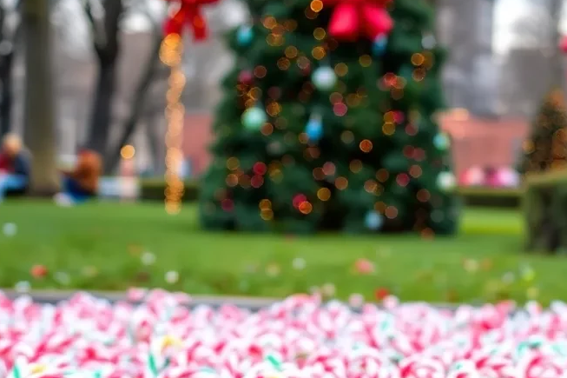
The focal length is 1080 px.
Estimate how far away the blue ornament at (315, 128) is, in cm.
1090.6
